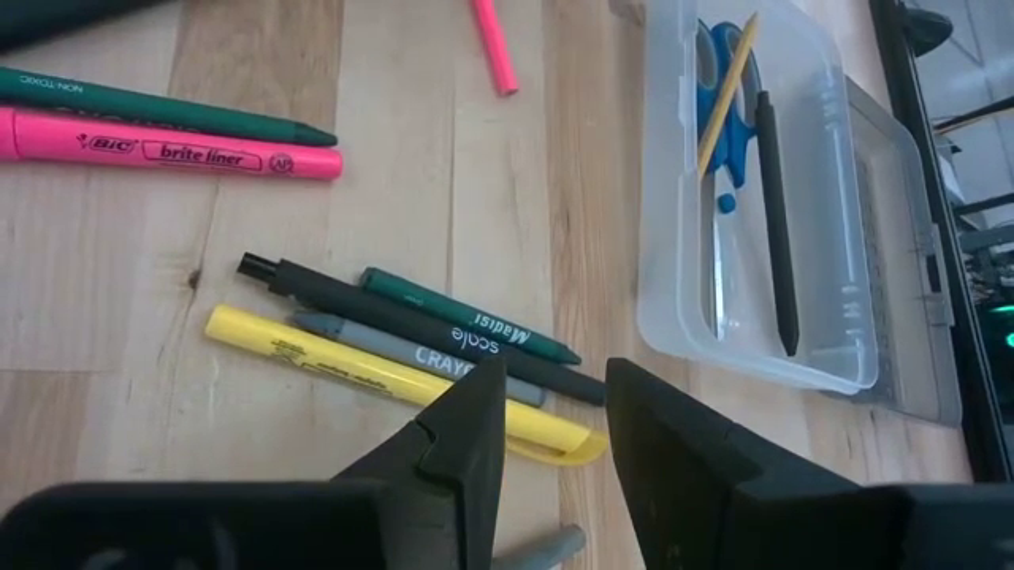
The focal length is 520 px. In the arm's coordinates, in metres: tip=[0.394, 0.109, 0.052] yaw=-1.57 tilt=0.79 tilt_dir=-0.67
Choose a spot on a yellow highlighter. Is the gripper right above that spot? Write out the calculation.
Yellow highlighter: pixel (547, 437)
Where the gripper would land: (427, 388)
Error right in the image ≈ 0.042 m
Error up in the image ≈ -0.016 m
Image right, in the arm's axes = (cos(yaw), sin(yaw)) = (cos(-1.57), sin(-1.57)) = (0.001, -1.000)
Image up, in the arm's axes = (-sin(yaw), cos(yaw)) = (1.000, 0.001)
Move = error right * image right + error up * image up = 0.042 * (0.001, -1.000) + (-0.016) * (1.000, 0.001) = (-0.016, -0.042) m
Target = tip + move = (0.394, 0.109) + (-0.016, -0.042) = (0.378, 0.067) m
Length of the move = sqrt((-0.016)^2 + (-0.042)^2) = 0.045 m
Lined up (within 0.02 m)? 0.045 >= 0.02, so no
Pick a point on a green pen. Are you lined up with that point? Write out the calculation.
Green pen: pixel (377, 282)
Where the gripper would land: (427, 388)
Error right in the image ≈ -0.020 m
Error up in the image ≈ 0.031 m
Image right, in the arm's axes = (cos(yaw), sin(yaw)) = (cos(-1.57), sin(-1.57)) = (0.001, -1.000)
Image up, in the arm's axes = (-sin(yaw), cos(yaw)) = (1.000, 0.001)
Move = error right * image right + error up * image up = -0.020 * (0.001, -1.000) + 0.031 * (1.000, 0.001) = (0.031, 0.020) m
Target = tip + move = (0.394, 0.109) + (0.031, 0.020) = (0.425, 0.129) m
Length of the move = sqrt(0.031^2 + 0.020^2) = 0.037 m
Lined up (within 0.02 m)? 0.037 >= 0.02, so no
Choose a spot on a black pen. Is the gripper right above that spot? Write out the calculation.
Black pen: pixel (319, 292)
Where the gripper would land: (427, 388)
Error right in the image ≈ -0.037 m
Error up in the image ≈ 0.026 m
Image right, in the arm's axes = (cos(yaw), sin(yaw)) = (cos(-1.57), sin(-1.57)) = (0.001, -1.000)
Image up, in the arm's axes = (-sin(yaw), cos(yaw)) = (1.000, 0.001)
Move = error right * image right + error up * image up = -0.037 * (0.001, -1.000) + 0.026 * (1.000, 0.001) = (0.026, 0.037) m
Target = tip + move = (0.394, 0.109) + (0.026, 0.037) = (0.420, 0.146) m
Length of the move = sqrt(0.026^2 + 0.037^2) = 0.045 m
Lined up (within 0.02 m)? 0.045 >= 0.02, so no
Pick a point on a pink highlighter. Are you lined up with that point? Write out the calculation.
Pink highlighter: pixel (40, 135)
Where the gripper would land: (427, 388)
Error right in the image ≈ -0.103 m
Error up in the image ≈ 0.055 m
Image right, in the arm's axes = (cos(yaw), sin(yaw)) = (cos(-1.57), sin(-1.57)) = (0.001, -1.000)
Image up, in the arm's axes = (-sin(yaw), cos(yaw)) = (1.000, 0.001)
Move = error right * image right + error up * image up = -0.103 * (0.001, -1.000) + 0.055 * (1.000, 0.001) = (0.055, 0.103) m
Target = tip + move = (0.394, 0.109) + (0.055, 0.103) = (0.449, 0.212) m
Length of the move = sqrt(0.055^2 + 0.103^2) = 0.117 m
Lined up (within 0.02 m)? 0.117 >= 0.02, so no
